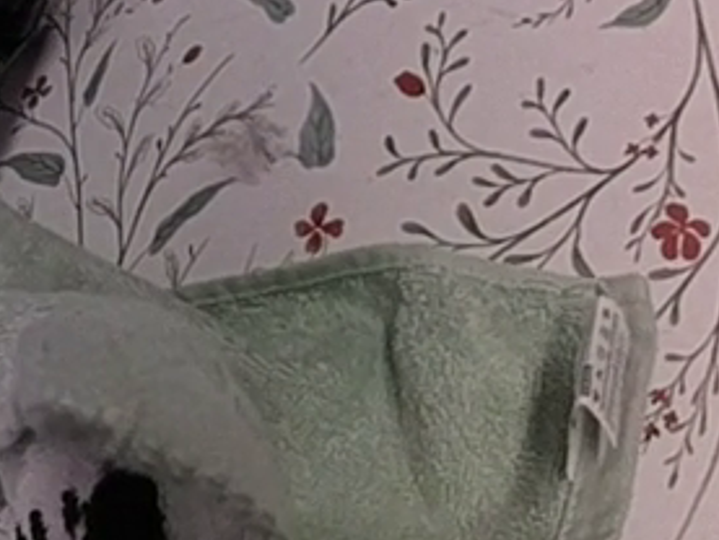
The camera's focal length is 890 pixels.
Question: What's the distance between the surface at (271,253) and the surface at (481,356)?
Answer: 7.5 centimeters.

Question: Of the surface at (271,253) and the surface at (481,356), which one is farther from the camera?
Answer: The surface at (271,253).

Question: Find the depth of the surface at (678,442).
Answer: 20.7 centimeters.

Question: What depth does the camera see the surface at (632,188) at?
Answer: 23.7 centimeters.

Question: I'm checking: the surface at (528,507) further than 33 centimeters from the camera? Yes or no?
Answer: No.

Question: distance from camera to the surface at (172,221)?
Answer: 27.9 centimeters.

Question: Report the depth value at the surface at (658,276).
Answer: 22.5 centimeters.

